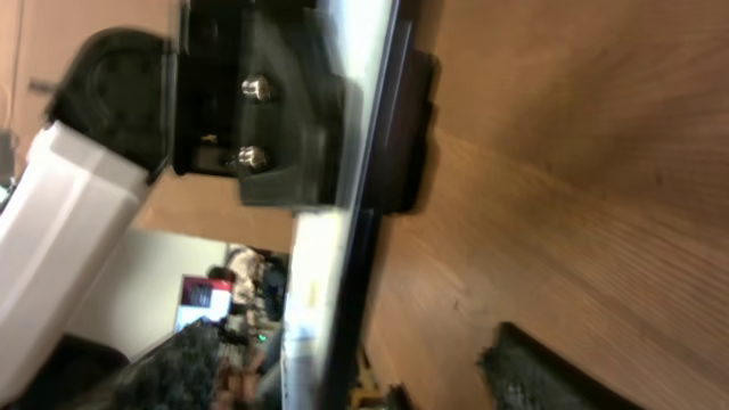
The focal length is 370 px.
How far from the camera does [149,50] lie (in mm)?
172

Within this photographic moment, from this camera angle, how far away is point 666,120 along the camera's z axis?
10.60 inches

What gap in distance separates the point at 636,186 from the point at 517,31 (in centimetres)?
25.8

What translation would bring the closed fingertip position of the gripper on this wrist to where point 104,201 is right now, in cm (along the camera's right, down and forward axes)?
(-13.6, -3.6, 10.0)

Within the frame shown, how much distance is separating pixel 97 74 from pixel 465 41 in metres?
0.513

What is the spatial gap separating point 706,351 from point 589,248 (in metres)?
0.101

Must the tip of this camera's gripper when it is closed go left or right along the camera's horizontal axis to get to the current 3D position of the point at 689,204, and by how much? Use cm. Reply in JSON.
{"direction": "right", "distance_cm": 22.1}

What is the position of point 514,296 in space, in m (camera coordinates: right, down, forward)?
(0.156, 0.095, 0.375)

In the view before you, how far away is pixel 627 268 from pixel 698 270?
0.044 meters

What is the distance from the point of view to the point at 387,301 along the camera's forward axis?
0.639 m

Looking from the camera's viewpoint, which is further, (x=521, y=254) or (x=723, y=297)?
(x=521, y=254)

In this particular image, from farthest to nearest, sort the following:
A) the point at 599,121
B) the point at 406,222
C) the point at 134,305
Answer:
1. the point at 134,305
2. the point at 406,222
3. the point at 599,121

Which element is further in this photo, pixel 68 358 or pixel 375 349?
pixel 375 349

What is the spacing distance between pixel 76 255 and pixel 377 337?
529mm

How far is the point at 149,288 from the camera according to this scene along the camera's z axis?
3438mm

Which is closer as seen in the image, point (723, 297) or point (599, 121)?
point (723, 297)

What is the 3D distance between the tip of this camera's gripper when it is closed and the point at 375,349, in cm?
60.2

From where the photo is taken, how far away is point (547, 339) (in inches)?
12.96

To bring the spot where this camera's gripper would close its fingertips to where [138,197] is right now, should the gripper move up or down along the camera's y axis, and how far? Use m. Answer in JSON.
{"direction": "up", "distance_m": 0.038}

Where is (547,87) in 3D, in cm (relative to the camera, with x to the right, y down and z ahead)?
(19.5, -12.2, 38.6)

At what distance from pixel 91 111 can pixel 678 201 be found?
0.359m

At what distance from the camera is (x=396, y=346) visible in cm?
58.0

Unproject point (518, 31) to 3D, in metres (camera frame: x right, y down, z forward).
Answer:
(0.191, -0.208, 0.444)

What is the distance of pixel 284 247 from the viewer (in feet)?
3.020

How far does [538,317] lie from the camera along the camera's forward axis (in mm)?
343

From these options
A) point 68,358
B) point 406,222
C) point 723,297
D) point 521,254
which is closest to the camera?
point 723,297

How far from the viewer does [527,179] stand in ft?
1.271
